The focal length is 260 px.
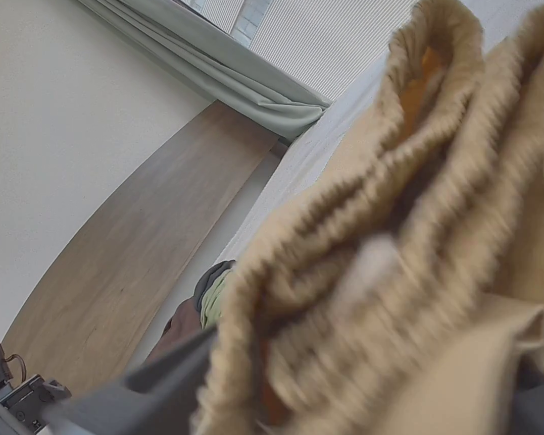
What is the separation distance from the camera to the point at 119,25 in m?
1.129

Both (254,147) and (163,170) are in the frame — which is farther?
(254,147)

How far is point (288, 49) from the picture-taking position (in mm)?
1044

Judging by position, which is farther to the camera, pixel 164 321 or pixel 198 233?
pixel 198 233

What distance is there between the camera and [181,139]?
1138 millimetres

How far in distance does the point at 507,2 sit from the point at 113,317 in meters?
1.139

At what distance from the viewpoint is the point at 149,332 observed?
0.832m

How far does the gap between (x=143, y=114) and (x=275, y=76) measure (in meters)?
0.652

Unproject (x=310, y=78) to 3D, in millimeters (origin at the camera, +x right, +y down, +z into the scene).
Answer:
(160, -640, 1101)

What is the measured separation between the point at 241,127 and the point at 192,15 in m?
0.591

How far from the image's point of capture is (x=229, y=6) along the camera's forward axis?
3.283 feet

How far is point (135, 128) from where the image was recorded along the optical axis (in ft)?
3.684

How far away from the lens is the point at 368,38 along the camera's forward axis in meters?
0.855

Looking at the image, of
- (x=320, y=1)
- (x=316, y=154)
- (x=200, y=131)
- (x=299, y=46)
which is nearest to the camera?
(x=316, y=154)

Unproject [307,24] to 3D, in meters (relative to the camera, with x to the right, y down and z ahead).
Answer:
(0.119, -0.810, 0.924)

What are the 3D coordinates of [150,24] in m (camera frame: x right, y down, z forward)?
(-0.656, -0.918, 1.072)

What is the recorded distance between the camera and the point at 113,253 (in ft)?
2.886

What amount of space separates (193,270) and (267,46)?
1013 millimetres

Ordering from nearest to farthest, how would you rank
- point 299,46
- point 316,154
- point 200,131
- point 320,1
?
point 316,154, point 320,1, point 299,46, point 200,131

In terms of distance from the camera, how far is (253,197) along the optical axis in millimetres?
1167

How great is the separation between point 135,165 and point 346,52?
1.015 metres

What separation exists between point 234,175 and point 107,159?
551mm
